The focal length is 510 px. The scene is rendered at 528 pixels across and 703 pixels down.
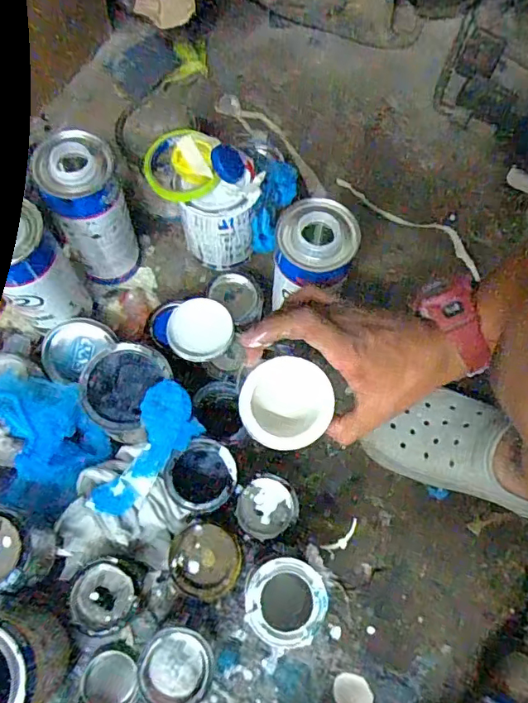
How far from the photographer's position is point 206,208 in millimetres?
594

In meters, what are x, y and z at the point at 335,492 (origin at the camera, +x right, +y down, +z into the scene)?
(0.088, 0.174, 0.626)

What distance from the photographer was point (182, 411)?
523mm

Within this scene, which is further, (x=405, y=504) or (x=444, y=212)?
(x=444, y=212)

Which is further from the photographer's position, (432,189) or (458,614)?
(432,189)

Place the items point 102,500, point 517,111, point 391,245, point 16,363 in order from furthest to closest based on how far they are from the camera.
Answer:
1. point 517,111
2. point 391,245
3. point 16,363
4. point 102,500

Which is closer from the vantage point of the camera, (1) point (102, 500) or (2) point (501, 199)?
(1) point (102, 500)

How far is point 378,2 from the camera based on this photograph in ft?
2.799

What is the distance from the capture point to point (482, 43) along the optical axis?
0.832 m

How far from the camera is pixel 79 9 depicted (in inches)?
28.51

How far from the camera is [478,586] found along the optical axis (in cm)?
57.9

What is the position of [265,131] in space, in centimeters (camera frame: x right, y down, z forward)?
(0.2, -34.4, 79.6)

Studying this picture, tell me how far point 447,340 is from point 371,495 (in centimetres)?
30.1

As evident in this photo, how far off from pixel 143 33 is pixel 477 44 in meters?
0.541

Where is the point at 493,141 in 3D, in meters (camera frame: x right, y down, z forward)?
(0.360, -0.329, 0.796)

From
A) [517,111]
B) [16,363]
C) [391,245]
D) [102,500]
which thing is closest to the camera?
[102,500]

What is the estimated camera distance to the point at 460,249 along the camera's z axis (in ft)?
2.360

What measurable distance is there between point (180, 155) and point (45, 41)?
0.324 m

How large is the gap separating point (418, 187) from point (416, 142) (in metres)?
0.081

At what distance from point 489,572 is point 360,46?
0.823 m

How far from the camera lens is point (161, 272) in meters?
0.714

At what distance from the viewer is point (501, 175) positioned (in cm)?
77.1

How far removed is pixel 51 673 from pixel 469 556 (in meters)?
0.475
